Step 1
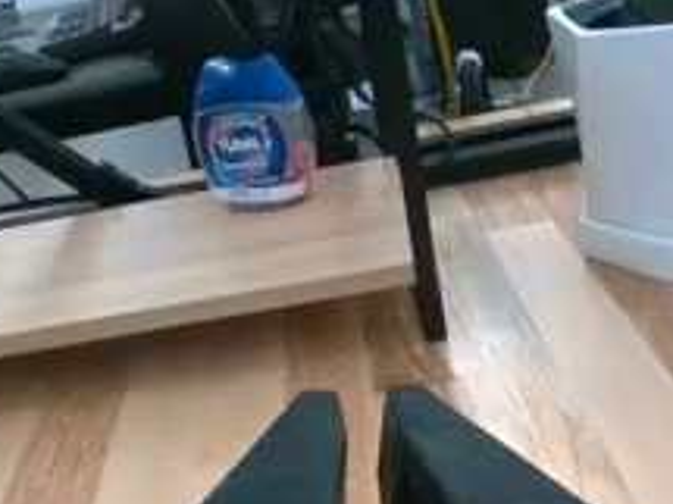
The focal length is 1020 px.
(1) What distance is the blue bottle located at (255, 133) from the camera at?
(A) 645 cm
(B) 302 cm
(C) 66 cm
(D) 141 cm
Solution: (C)
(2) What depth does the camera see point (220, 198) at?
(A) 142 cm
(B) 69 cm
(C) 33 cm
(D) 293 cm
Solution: (B)
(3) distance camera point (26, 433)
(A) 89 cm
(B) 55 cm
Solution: (B)
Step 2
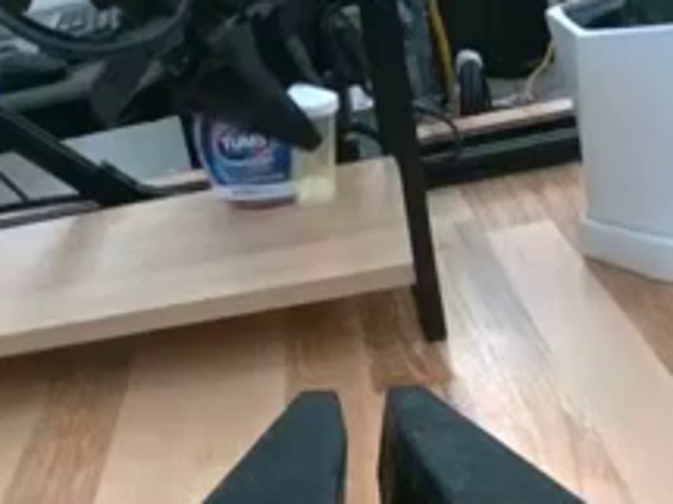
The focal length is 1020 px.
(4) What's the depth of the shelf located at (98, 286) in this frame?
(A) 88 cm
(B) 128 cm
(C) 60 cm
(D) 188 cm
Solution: (C)
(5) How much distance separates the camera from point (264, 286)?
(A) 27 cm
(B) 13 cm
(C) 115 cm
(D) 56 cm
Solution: (D)
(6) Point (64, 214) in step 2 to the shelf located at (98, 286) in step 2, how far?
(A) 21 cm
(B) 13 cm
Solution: (A)
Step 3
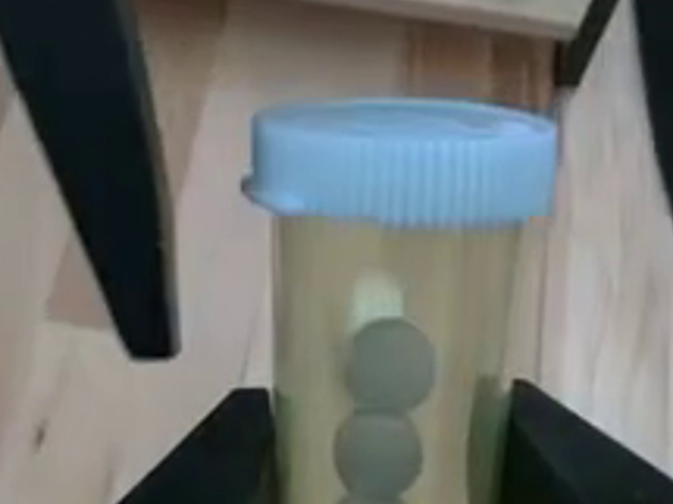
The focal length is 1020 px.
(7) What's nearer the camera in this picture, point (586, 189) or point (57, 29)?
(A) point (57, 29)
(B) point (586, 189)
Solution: (A)
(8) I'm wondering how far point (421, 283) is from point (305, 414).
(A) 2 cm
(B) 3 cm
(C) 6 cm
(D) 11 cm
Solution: (A)
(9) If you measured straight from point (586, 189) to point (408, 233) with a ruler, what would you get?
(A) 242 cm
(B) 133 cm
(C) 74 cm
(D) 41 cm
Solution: (D)
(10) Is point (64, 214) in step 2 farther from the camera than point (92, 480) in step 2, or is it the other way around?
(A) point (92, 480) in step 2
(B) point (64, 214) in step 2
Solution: (B)
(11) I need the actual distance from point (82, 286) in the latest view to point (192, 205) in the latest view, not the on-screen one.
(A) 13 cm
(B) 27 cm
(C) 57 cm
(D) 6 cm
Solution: (D)
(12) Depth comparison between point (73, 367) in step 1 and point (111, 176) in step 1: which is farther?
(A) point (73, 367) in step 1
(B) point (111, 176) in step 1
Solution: (B)
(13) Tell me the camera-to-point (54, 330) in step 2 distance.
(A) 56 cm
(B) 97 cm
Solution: (A)
